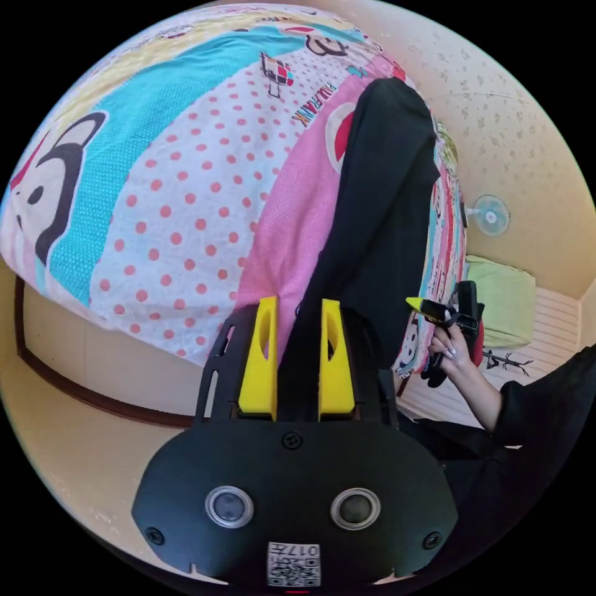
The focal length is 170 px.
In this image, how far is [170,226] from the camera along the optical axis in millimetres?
96

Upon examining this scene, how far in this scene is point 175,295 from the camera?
0.110 metres

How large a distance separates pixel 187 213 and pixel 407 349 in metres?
0.506

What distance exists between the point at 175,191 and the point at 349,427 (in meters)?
0.170

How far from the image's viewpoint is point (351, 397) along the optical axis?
0.065 metres

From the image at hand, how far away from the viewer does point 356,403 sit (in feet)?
0.209

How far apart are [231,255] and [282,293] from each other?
0.058 meters

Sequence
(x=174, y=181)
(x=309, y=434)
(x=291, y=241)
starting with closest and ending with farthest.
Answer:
1. (x=309, y=434)
2. (x=174, y=181)
3. (x=291, y=241)

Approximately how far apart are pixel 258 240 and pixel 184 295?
0.242 ft

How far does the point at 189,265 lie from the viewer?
0.111 meters

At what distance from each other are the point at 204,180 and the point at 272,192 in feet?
0.198

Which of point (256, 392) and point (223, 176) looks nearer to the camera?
point (256, 392)

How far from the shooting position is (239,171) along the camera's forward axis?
0.380ft

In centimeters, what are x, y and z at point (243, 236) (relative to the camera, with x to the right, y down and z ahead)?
(-4.6, -5.4, 13.0)

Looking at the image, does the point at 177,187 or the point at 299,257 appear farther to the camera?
the point at 299,257

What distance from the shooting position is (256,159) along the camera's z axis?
121 mm

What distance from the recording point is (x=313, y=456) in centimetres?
4.2

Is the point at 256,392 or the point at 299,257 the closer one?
the point at 256,392

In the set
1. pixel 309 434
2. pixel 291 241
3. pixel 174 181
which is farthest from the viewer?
pixel 291 241

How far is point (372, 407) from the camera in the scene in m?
0.061

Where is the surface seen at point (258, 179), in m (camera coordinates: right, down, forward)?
(-0.037, -0.109, 0.127)

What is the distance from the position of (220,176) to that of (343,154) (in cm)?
16.6

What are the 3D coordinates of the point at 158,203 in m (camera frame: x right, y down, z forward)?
(-0.101, -0.072, 0.086)
